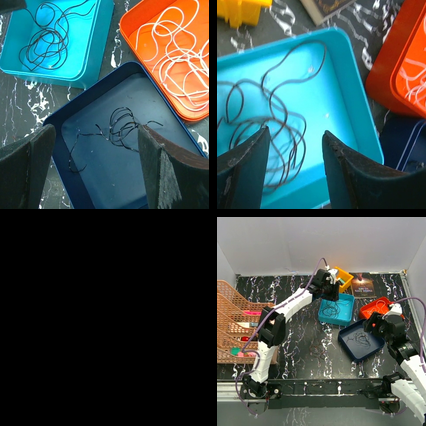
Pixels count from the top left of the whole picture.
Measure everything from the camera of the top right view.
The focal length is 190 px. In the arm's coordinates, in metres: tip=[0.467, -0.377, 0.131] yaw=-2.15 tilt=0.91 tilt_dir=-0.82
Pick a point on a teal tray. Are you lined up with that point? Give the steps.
Teal tray: at (334, 97)
Spot straight below the gripper: (272, 121)
Error right in the image ≈ 0.088 m
Error up in the image ≈ 0.031 m
Image right, in the arm's axes = (cos(yaw), sin(yaw)) = (cos(-2.15), sin(-2.15)) = (-0.547, -0.837)
Image up, in the arm's axes = (-sin(yaw), cos(yaw)) = (0.837, -0.547)
Move = error right * image right + error up * image up = 0.088 * (-0.547, -0.837) + 0.031 * (0.837, -0.547) = (-0.022, -0.091) m
Target = tip + move = (0.467, -0.377) + (-0.022, -0.091) = (0.445, -0.468) m
Distance to move = sqrt((-0.022)^2 + (-0.091)^2) = 0.094 m
Lined up (within 0.02 m)? 0.094 >= 0.02, so no
